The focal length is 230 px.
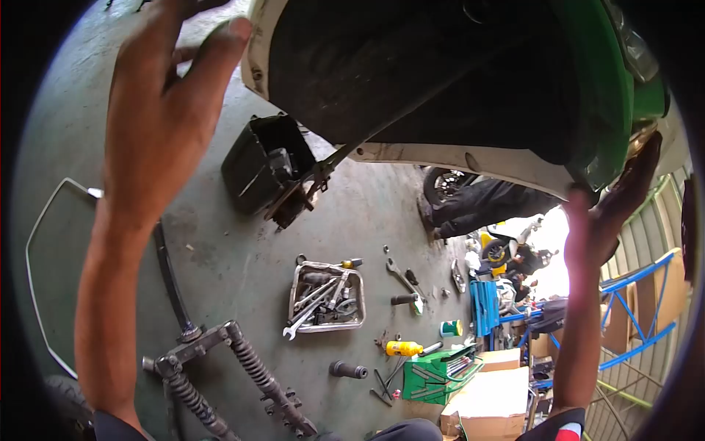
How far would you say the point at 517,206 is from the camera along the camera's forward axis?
44.56 inches

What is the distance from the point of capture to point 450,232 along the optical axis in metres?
1.535

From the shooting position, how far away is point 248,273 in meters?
0.535

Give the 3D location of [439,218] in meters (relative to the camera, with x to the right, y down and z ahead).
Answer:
(0.546, -0.074, 1.386)

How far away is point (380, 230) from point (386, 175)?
38.6 cm

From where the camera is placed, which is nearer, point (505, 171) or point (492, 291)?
point (505, 171)

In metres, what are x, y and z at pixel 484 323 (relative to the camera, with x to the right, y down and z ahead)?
(1.214, 0.888, 1.738)

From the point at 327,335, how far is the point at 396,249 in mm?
595

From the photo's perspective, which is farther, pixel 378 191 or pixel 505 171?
pixel 378 191

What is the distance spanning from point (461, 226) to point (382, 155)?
1.297m

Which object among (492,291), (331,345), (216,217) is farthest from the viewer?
(492,291)

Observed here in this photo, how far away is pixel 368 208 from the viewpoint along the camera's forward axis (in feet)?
3.381

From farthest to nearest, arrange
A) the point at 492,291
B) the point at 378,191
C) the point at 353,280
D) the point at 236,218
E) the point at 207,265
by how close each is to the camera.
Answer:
1. the point at 492,291
2. the point at 378,191
3. the point at 353,280
4. the point at 236,218
5. the point at 207,265

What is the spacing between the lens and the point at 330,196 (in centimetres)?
85.5

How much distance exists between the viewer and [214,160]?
0.517 metres

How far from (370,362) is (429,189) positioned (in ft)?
3.940

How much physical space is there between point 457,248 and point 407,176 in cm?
96.8

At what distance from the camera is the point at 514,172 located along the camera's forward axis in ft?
0.790

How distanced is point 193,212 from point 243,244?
0.533ft

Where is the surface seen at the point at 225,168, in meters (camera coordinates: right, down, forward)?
(-0.350, -0.166, 0.523)

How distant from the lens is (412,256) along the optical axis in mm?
1240

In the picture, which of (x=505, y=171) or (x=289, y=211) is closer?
(x=505, y=171)

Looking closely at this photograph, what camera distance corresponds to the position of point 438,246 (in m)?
1.618
